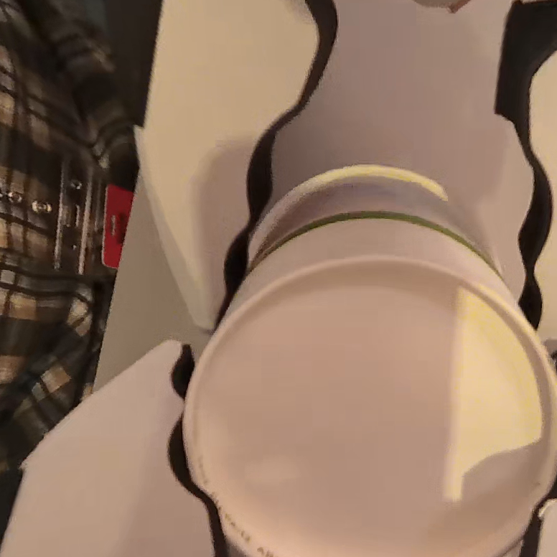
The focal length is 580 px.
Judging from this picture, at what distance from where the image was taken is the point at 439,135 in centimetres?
29.8

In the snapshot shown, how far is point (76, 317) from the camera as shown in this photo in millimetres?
407

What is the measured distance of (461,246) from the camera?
102 mm

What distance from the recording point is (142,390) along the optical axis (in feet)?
0.359

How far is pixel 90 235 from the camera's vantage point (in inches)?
16.27

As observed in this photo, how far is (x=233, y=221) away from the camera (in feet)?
0.422
